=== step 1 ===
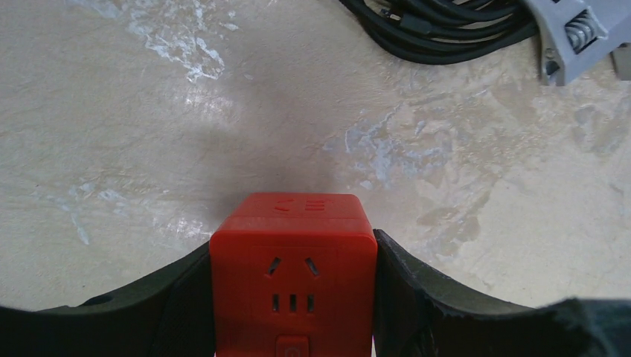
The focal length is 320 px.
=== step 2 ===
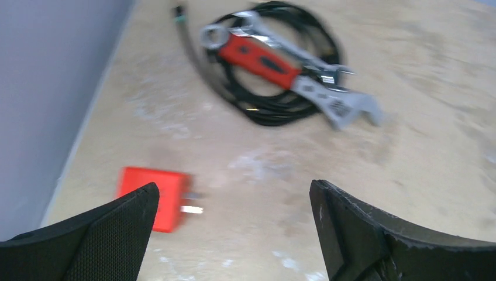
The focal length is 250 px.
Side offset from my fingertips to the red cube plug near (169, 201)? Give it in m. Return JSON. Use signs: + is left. {"left_m": 0.072}
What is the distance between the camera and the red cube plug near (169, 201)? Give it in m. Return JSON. {"estimate_m": 0.244}
